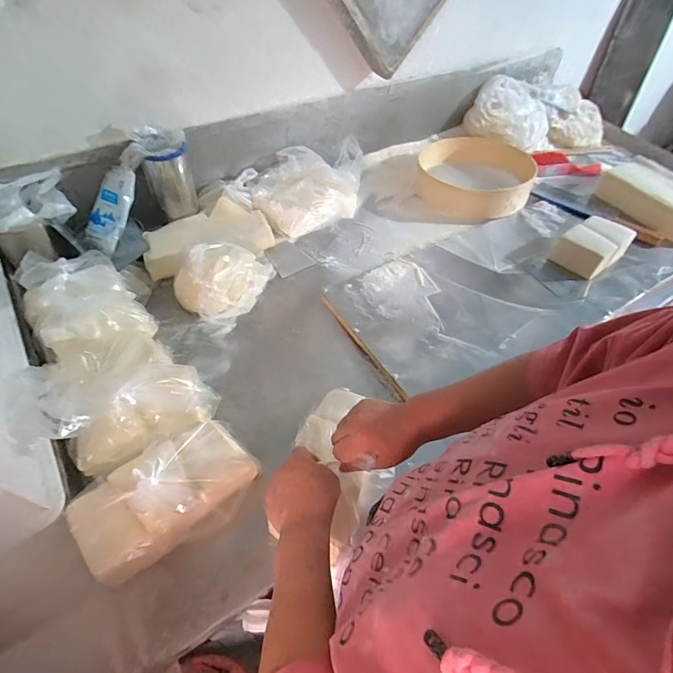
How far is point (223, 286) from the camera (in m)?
0.767
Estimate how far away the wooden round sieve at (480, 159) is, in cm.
111.3
